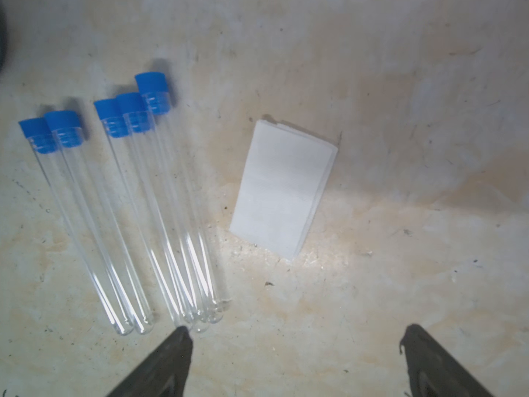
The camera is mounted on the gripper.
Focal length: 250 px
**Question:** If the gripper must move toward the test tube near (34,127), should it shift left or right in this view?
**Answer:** Left.

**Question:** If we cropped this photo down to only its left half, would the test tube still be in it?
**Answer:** Yes.

